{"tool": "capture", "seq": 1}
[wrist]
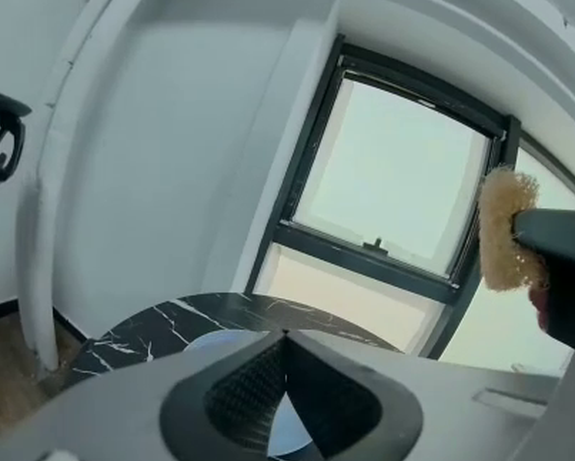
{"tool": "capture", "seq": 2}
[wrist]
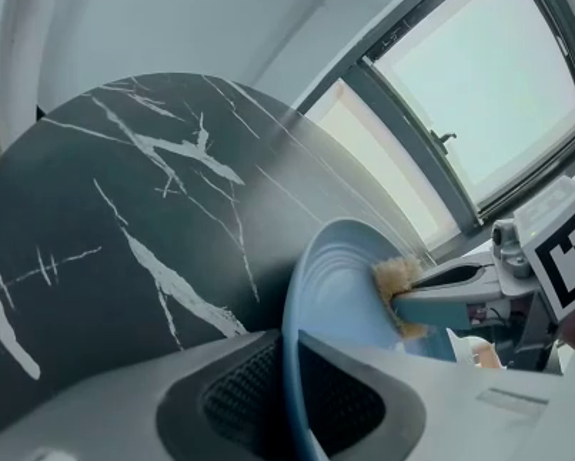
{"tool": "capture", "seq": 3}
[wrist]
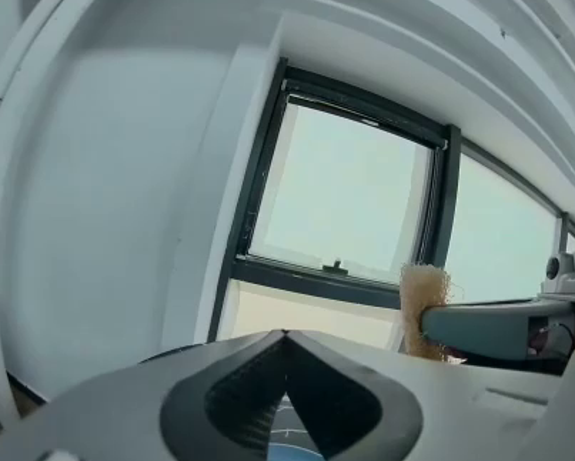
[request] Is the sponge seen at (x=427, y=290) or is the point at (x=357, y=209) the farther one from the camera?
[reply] The point at (x=357, y=209)
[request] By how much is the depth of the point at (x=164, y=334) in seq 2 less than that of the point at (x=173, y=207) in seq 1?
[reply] 55.1 cm
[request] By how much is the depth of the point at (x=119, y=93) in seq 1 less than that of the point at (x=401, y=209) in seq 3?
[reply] 37.1 cm
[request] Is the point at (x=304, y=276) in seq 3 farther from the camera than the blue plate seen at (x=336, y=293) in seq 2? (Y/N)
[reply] Y
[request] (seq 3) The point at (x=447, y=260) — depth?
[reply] About 99.9 cm
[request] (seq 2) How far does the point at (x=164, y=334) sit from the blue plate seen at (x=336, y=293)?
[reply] About 12.1 cm
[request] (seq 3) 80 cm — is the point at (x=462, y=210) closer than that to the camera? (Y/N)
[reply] N
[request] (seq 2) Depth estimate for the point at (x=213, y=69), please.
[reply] About 41.6 cm
